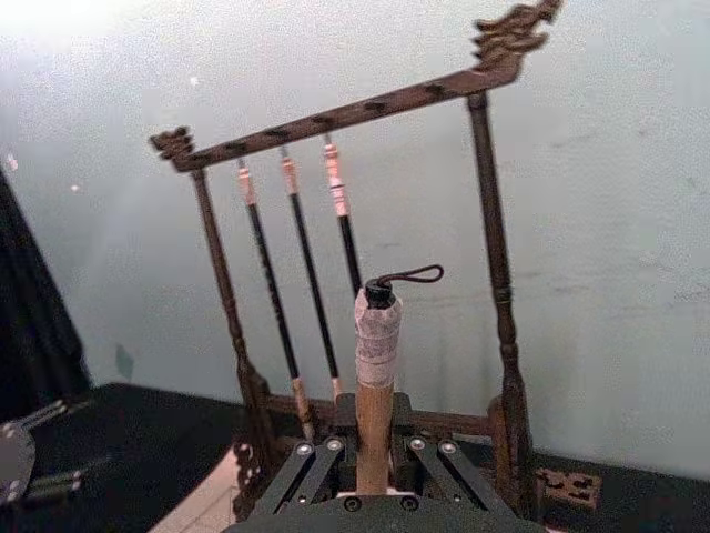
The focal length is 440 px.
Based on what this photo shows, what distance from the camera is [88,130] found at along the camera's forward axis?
2.174 ft

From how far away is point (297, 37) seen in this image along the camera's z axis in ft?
1.418

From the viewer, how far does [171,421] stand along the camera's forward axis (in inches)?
25.94

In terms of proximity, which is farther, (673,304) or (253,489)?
(253,489)

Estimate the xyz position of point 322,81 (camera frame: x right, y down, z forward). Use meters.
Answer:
(-0.030, -0.185, 0.434)

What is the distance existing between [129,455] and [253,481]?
0.265 m

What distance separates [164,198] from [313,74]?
305mm

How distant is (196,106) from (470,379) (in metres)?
0.449

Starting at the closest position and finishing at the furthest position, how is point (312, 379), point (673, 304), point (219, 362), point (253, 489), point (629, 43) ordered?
point (629, 43) → point (673, 304) → point (253, 489) → point (312, 379) → point (219, 362)

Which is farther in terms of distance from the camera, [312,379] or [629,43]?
[312,379]

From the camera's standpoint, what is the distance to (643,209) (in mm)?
327

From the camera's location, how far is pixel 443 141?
1.280 feet

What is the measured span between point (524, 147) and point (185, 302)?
525 mm

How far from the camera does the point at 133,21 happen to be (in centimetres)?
54.2

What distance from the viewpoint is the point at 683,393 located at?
35.1cm

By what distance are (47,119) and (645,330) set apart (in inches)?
34.34

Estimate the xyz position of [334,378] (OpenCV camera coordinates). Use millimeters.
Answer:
(-15, 93, 364)

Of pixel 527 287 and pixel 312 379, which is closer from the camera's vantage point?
pixel 527 287

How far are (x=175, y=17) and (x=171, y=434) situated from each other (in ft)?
1.787

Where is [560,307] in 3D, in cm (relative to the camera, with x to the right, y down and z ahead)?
(18.2, 3.5, 38.1)

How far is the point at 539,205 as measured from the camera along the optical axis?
1.196 feet

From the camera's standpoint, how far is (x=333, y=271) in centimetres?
50.0

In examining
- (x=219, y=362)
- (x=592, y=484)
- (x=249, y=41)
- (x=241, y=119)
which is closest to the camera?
(x=592, y=484)
